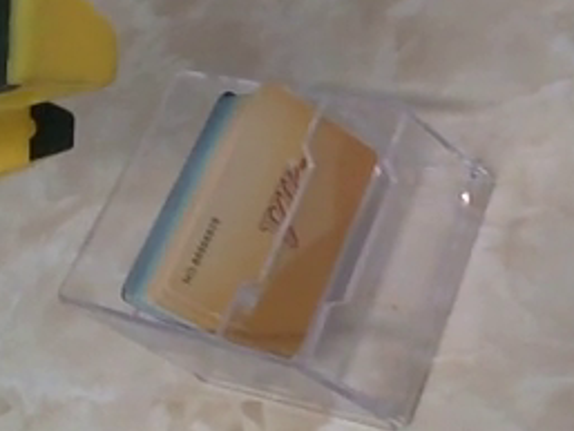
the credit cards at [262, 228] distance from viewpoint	30.8 centimeters
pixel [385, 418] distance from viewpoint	30.5 centimeters
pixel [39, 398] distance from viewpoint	39.8 centimeters
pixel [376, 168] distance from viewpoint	33.8 centimeters
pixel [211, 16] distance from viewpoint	48.3 centimeters
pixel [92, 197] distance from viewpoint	45.3 centimeters
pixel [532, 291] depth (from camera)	30.1 centimeters
